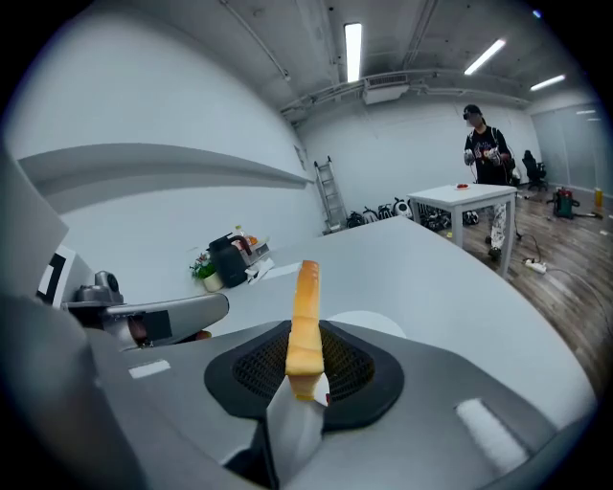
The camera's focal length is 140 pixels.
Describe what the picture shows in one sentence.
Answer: A gripper holds a piece of bread-like food above a white table in a workshop-like room, with a person standing at a smaller white table in the background.
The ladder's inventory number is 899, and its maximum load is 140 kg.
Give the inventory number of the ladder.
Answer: 899
Estimate the camera's range to the spot at pixel <186, 204>. In centimetres, please.
Answer: The spot at pixel <186, 204> has a depth from the camera of 43.4 cm.
camera to the point located at <373, 322> distance pls
In centimetres, please.
Answer: The image puts the point located at <373, 322> at a depth of 14.2 cm.
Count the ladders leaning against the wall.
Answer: There is one ladder.
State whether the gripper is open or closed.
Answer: The gripper is closed on an object.
How much distance separates the camera from the slice located at <306, 317> (centimetres)?
Answer: From the lens, the slice located at <306, 317> is about 10.4 cm away.
Distance from camera: which is greater, the spot at pixel <385, 126> or the spot at pixel <205, 227>?
Answer: As for the spot at pixel <385, 126> and the spot at pixel <205, 227>, the farther away is the spot at pixel <385, 126>.
